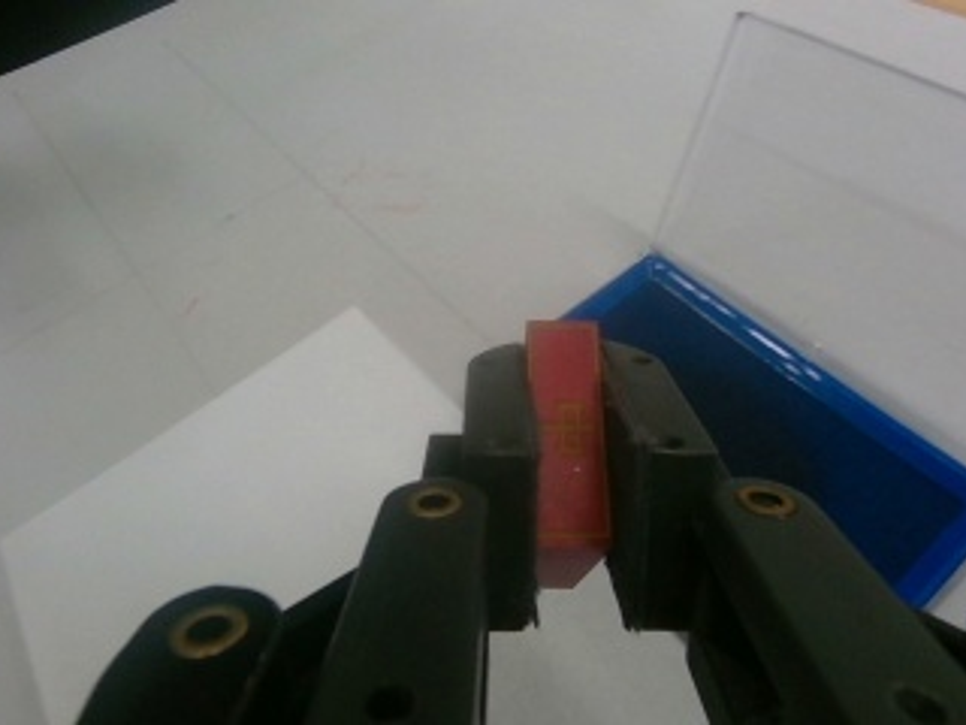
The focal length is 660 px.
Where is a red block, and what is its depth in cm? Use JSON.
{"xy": [566, 373], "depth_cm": 9.8}
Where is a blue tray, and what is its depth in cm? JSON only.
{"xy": [804, 436], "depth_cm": 19.3}
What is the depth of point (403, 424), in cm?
23.1
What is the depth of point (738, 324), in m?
0.216
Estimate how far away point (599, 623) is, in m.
0.185
